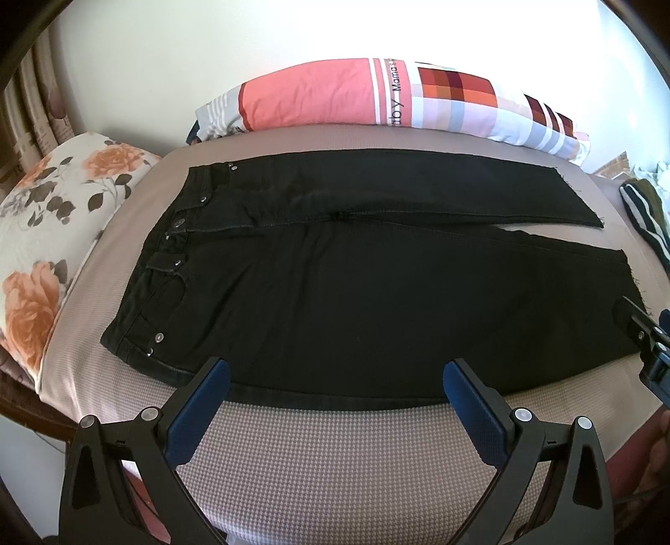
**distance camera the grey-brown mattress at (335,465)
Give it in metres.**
roughly 0.150 metres

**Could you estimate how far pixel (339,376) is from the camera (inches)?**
roughly 7.5 inches

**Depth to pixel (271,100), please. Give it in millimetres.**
roughly 441 millimetres

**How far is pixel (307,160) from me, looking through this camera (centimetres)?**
roughly 38.3 centimetres

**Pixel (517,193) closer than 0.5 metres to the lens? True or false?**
true

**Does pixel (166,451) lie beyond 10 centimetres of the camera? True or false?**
false

